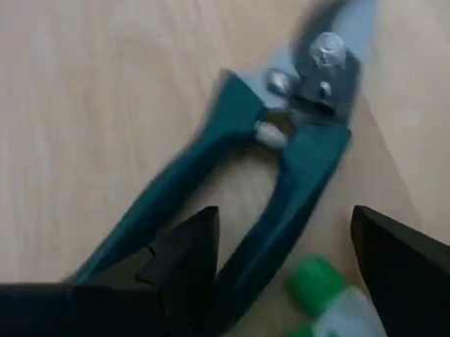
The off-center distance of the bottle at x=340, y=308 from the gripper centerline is 0.6 in right.
